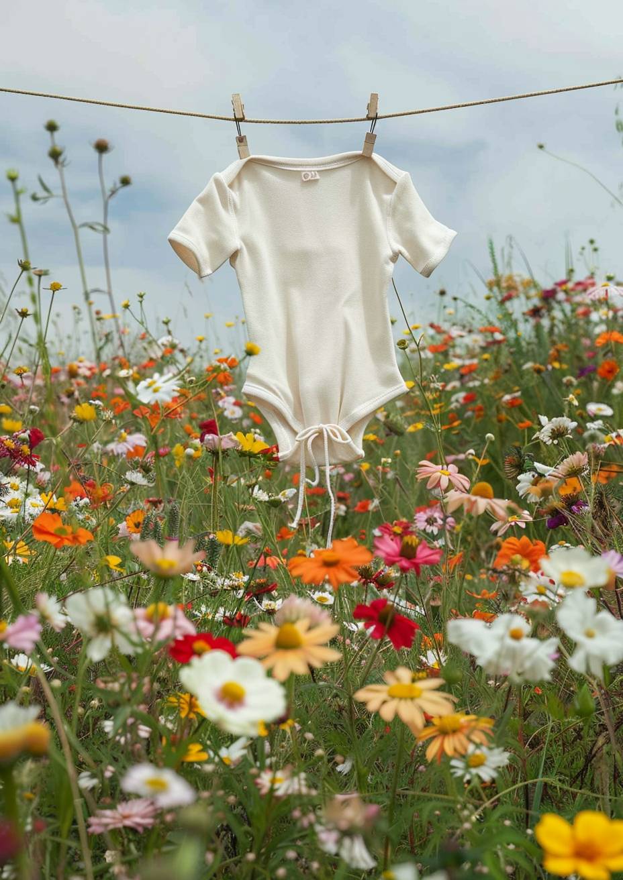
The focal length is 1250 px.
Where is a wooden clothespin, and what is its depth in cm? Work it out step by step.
Pixel: (237, 120)
Opposite edges: (236, 92), (244, 158)
Span in the image = √((244 − 236)² + (158 − 92)²) = 66 px
True span ≈ 8.2 cm
Depth = focal length × true span ÷ span in the image = 1250 × 8.2 ÷ 66 = 155.3 cm
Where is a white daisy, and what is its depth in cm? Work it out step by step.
Pixel: (505, 646)
Opposite edges: (446, 625), (553, 665)
Span in the image = √((553 − 446)² + (665 − 625)²) = 114 px
True span ≈ 8.1 cm
Depth = focal length × true span ÷ span in the image = 1250 × 8.1 ÷ 114 = 88.8 cm
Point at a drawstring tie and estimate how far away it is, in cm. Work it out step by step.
Pixel: (304, 479)
Opposite edges: (321, 424), (327, 546)
Span in the image = √((327 − 321)² + (546 − 424)²) = 122 px
True span ≈ 15.7 cm
Depth = focal length × true span ÷ span in the image = 1250 × 15.7 ÷ 122 = 160.9 cm
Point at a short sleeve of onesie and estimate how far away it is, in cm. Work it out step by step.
Pixel: (207, 230)
Opposite edges: (196, 272), (221, 176)
Span in the image = √((221 − 196)² + (272 − 176)²) = 99 px
True span ≈ 12.5 cm
Depth = focal length × true span ÷ span in the image = 1250 × 12.5 ÷ 99 = 157.8 cm
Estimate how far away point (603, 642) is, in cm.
87.3
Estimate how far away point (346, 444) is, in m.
1.610
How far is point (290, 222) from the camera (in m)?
1.600
